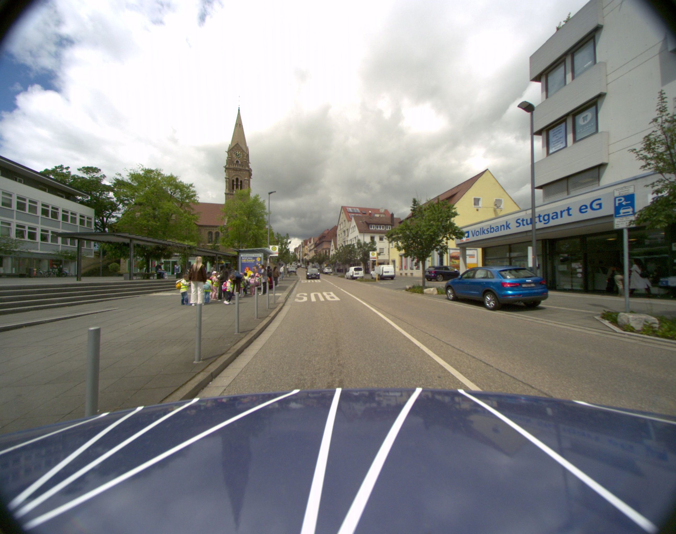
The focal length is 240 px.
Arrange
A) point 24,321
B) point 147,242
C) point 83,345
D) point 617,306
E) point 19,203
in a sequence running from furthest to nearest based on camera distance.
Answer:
point 19,203
point 147,242
point 617,306
point 24,321
point 83,345

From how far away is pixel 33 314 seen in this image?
23.2ft

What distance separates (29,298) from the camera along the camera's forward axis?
775 cm

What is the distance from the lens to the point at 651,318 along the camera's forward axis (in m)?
6.98

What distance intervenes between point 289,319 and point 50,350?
17.2 feet

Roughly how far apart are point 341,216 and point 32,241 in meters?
53.7

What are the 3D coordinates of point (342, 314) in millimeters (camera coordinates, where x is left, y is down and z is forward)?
(-107, 1653, 8830)

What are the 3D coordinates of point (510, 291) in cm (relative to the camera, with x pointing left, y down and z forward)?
(-579, 74, 804)

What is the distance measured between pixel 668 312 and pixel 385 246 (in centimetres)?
4356

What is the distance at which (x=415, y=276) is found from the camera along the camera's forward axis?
34627 mm

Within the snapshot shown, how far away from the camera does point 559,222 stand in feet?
37.0

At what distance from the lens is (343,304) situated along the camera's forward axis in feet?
36.7

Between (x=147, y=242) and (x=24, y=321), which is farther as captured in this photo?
(x=147, y=242)

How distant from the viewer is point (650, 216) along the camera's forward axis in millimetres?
5113

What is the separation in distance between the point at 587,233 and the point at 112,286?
74.2ft

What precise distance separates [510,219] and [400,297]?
26.3ft

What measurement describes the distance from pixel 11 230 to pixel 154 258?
24.0 m

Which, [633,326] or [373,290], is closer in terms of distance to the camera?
[633,326]

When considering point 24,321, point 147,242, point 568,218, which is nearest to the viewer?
point 24,321

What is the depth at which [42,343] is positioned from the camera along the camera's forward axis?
4.91 metres

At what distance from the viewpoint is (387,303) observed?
11.4m

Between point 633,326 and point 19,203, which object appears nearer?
point 633,326

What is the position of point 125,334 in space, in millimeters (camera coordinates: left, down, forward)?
(5082, 1546, 5639)
